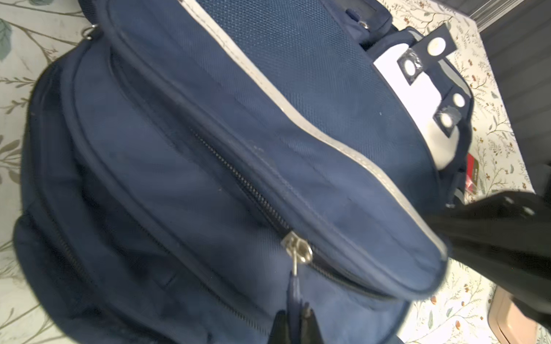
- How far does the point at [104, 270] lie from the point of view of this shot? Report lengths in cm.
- Roughly 12.8 cm
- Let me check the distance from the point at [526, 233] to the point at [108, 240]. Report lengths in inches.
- Roughly 9.2 in
